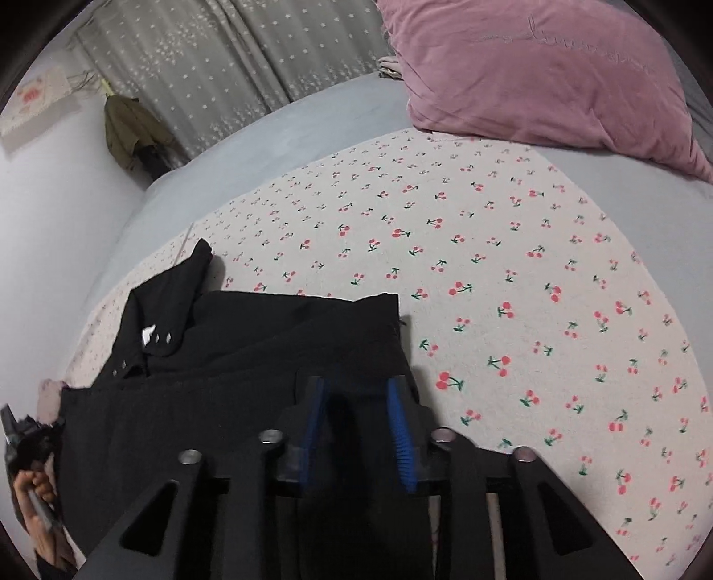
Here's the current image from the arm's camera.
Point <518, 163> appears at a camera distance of 26 centimeters.
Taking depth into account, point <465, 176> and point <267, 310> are 26 centimeters apart.
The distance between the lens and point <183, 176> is 90 centimeters.
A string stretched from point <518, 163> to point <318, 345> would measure 31 centimeters.
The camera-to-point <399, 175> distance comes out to 32 centimeters.
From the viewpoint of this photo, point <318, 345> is 20 centimeters away.
